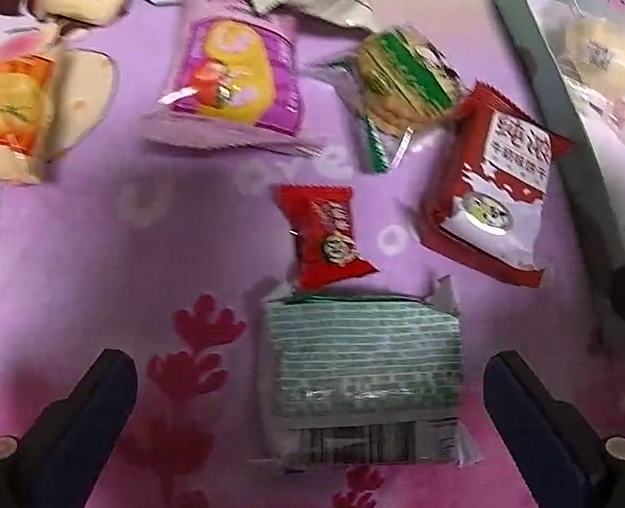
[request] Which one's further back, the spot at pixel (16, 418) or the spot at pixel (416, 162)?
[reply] Seen from the camera, of the spot at pixel (16, 418) and the spot at pixel (416, 162) the further one is the spot at pixel (416, 162).
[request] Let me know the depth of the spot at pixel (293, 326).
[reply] The distance between the lens and the spot at pixel (293, 326) is 13.2 cm.
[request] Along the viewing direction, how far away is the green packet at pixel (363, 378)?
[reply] The green packet at pixel (363, 378) appears at a camera distance of 12.6 cm.
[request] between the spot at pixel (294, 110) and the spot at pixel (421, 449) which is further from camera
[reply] Of the spot at pixel (294, 110) and the spot at pixel (421, 449), the camera is farther from the spot at pixel (294, 110).
